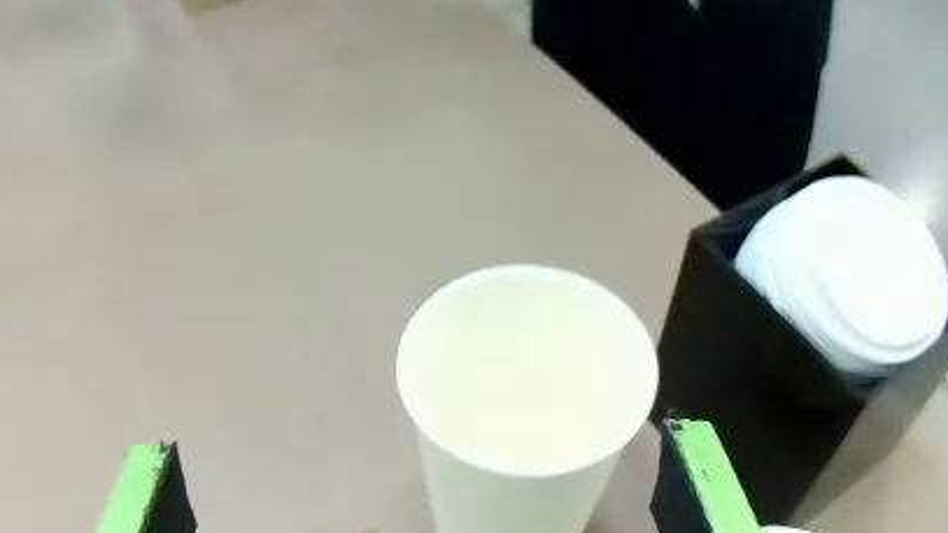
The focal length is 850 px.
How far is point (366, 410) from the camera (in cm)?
46.4
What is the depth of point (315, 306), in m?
0.52
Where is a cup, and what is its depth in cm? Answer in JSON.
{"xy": [525, 434], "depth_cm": 34.8}
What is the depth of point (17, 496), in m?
0.43
